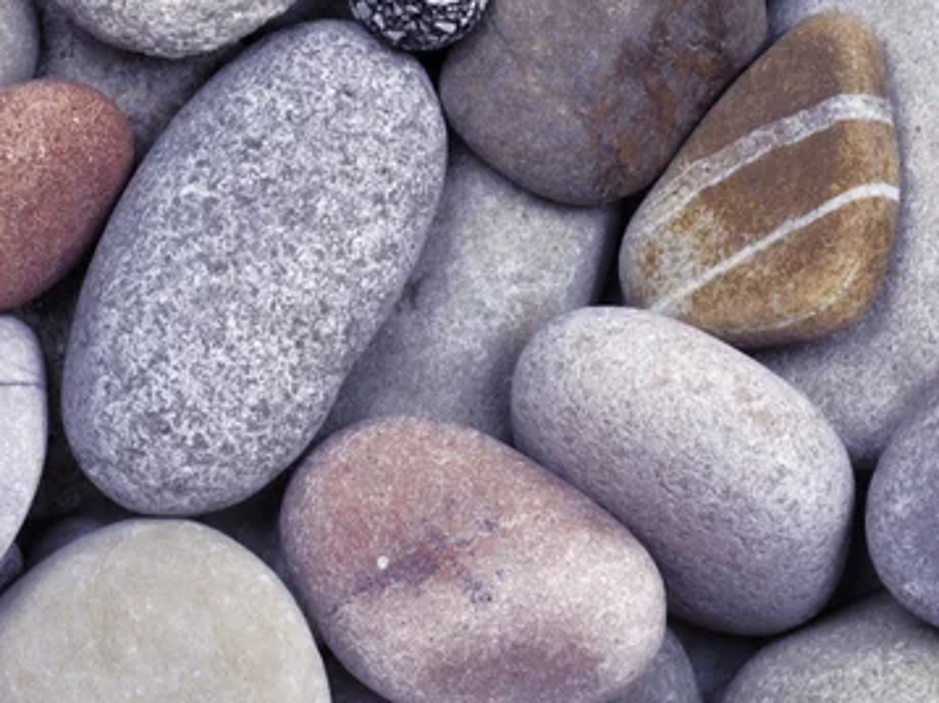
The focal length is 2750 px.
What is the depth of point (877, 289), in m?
0.374
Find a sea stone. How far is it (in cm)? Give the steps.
Location: (253, 271)
Edges: (121, 502), (379, 45)
Apparent size = √((379 - 121)² + (502 - 45)²) = 525 px
True size ≈ 7.0 cm
Distance from the camera = focal length × true size / apparent size = 2750 × 7.0 / 525 = 36.7 cm
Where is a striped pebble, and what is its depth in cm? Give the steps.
Location: (777, 198)
Edges: (701, 326), (872, 32)
Apparent size = √((872 - 701)² + (326 - 32)²) = 340 px
True size ≈ 4.6 cm
Distance from the camera = focal length × true size / apparent size = 2750 × 4.6 / 340 = 37.2 cm
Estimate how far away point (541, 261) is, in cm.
38.5
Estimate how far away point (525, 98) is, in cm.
37.9
